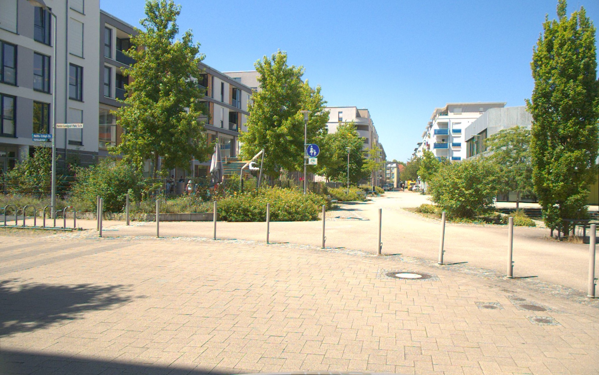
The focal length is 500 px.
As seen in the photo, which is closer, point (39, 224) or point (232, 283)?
point (232, 283)

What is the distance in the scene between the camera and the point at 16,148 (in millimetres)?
32288

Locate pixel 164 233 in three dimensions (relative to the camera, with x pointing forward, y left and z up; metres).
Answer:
(14.35, 3.97, -1.32)

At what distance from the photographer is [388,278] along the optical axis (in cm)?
814

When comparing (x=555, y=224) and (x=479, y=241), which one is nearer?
(x=479, y=241)

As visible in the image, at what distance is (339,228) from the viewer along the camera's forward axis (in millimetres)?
16403

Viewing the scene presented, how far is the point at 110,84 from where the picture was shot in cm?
3874

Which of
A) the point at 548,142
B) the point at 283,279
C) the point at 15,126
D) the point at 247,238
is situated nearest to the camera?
the point at 283,279

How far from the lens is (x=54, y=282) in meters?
7.95

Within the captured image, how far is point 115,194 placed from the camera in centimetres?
1846

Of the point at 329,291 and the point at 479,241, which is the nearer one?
the point at 329,291

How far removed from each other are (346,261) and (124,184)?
1176 cm

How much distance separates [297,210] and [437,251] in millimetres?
10201

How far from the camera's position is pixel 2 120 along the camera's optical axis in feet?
92.5

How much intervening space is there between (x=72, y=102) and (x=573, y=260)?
31.1m

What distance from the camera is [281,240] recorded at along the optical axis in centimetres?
1304

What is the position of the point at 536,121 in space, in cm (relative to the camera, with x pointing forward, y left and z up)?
(1489, -686, 178)

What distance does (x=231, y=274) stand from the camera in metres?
8.45

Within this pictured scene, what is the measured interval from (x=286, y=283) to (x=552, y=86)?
11.3 meters

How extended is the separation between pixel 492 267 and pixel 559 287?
177 cm

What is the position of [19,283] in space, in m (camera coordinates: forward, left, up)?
(7.79, 4.41, -1.46)

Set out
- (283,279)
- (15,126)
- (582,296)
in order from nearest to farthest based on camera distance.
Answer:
(582,296), (283,279), (15,126)

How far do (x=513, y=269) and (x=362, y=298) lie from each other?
323 centimetres
